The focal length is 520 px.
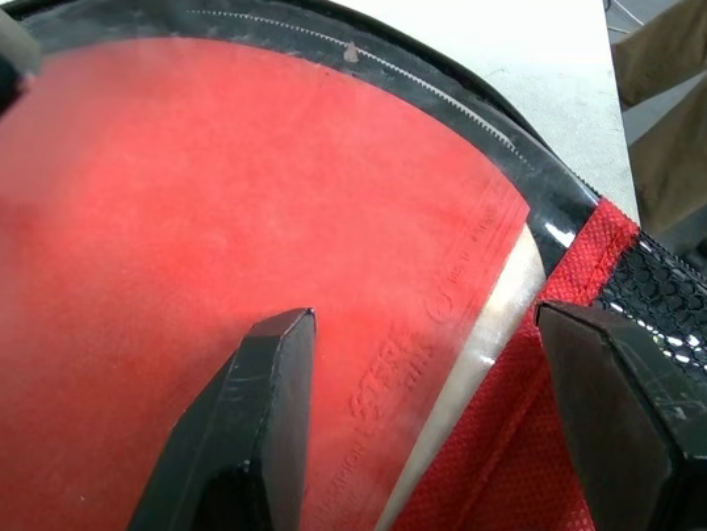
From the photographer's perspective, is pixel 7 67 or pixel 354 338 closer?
pixel 7 67

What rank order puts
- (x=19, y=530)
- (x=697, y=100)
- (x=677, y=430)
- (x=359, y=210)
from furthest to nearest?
(x=697, y=100) > (x=359, y=210) > (x=19, y=530) > (x=677, y=430)

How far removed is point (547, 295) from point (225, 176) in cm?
8.4

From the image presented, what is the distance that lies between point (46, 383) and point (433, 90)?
12.4 centimetres

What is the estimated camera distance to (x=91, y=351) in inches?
4.13

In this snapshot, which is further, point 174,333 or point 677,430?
point 174,333

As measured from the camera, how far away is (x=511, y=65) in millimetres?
182

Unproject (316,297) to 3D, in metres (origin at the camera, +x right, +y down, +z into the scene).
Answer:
(-0.008, 0.007, 0.119)

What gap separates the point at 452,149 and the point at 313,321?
0.223ft

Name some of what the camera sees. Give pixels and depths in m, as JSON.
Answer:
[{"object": "red paddle", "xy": [216, 235], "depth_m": 0.123}]

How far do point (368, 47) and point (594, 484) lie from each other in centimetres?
13.1

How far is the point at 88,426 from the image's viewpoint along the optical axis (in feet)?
0.327

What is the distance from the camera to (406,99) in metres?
0.153

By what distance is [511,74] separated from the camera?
179 mm

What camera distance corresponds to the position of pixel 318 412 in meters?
0.107

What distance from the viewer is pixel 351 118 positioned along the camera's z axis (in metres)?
0.147

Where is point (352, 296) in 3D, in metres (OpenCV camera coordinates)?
(0.000, 0.007, 0.121)

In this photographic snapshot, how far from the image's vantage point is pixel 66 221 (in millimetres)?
114
